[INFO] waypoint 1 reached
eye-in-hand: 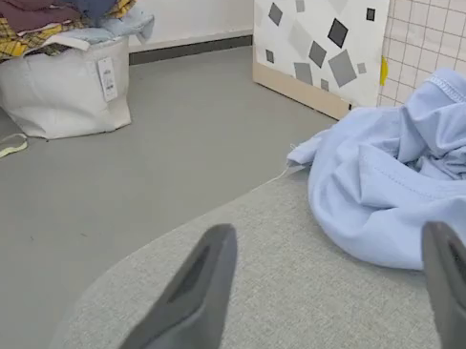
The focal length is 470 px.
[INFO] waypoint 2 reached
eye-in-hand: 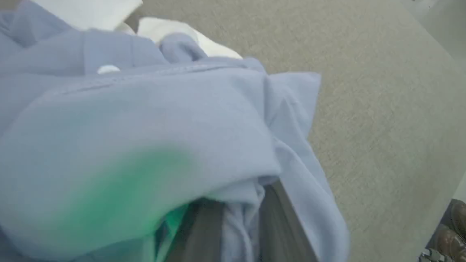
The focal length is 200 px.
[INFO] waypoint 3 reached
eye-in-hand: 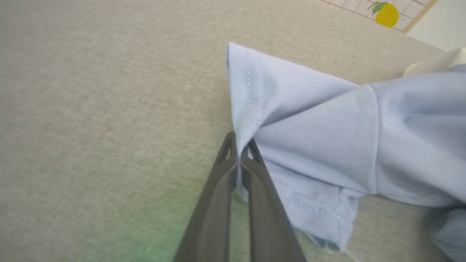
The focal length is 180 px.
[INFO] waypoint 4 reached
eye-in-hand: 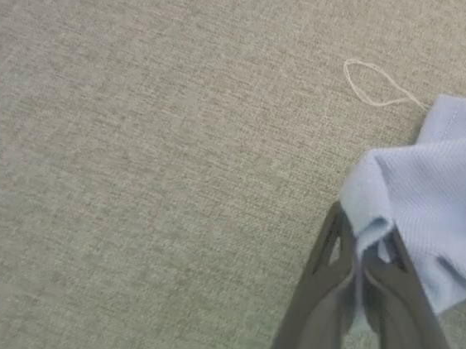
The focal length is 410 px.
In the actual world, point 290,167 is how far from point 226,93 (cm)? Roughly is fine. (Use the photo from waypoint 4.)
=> Approximately 4 centimeters
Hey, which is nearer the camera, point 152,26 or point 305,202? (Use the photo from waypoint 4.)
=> Point 305,202
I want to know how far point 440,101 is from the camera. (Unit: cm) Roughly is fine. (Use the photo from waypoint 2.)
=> Approximately 27 centimeters
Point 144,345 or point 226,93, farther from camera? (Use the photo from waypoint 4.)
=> Point 226,93
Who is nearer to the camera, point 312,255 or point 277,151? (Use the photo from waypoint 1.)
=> Point 312,255
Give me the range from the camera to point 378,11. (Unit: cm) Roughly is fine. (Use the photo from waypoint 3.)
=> Approximately 56 centimeters
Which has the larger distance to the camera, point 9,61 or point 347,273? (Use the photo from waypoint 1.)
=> Point 9,61
